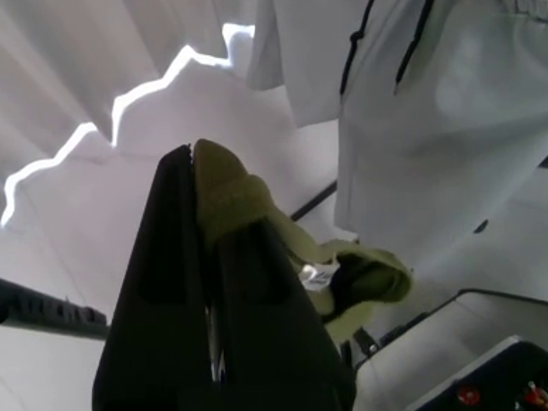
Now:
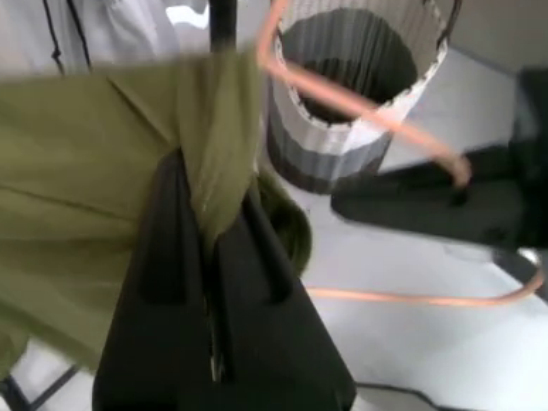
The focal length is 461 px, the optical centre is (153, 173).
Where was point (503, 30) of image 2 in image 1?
out of view
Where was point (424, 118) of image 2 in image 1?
out of view
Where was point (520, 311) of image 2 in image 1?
out of view
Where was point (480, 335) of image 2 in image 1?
out of view
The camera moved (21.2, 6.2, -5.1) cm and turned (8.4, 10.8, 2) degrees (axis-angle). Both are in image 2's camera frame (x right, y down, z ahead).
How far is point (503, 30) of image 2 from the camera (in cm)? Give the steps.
Match in image 1: out of view, so can't triangulate
Depth ~ 129.6 cm
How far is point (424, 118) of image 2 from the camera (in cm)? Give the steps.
Match in image 1: out of view, so can't triangulate
Depth ~ 131.1 cm
